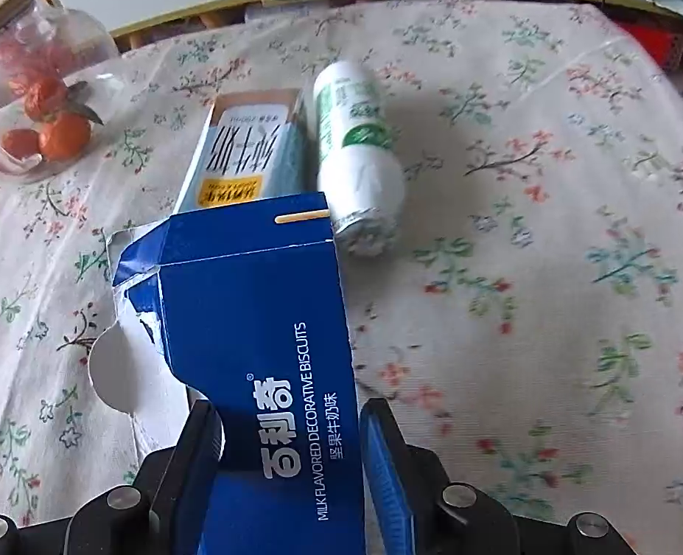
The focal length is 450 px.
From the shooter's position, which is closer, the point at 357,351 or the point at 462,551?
the point at 462,551

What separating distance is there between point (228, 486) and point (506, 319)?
119mm

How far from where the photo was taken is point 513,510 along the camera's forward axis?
0.13 metres

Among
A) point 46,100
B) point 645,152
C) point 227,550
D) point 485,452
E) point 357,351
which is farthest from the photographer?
point 46,100

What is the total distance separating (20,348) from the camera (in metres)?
0.19

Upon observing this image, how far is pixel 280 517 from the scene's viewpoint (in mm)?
106

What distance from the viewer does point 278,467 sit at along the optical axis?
107 mm

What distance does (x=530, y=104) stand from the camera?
0.781 feet

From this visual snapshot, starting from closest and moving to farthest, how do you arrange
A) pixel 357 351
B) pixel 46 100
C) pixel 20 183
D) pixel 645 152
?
1. pixel 357 351
2. pixel 645 152
3. pixel 46 100
4. pixel 20 183

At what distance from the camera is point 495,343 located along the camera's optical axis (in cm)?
16.5

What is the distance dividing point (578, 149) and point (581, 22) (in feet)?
0.56

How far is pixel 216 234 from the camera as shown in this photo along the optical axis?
0.12 m

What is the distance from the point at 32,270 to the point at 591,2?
3.126 ft

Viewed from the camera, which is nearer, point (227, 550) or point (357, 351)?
point (227, 550)

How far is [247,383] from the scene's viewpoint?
0.355 ft

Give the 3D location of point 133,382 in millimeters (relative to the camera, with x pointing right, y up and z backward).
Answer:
(-60, -30, -119)

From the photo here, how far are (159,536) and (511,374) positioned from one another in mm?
133

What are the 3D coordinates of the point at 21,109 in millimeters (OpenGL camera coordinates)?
(-194, 108, -217)

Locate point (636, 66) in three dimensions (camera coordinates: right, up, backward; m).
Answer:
(0.218, 0.153, -0.253)

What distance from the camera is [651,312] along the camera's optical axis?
0.16m

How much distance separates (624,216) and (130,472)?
0.25 meters

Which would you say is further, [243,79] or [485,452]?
[243,79]

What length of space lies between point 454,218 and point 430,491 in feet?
0.47
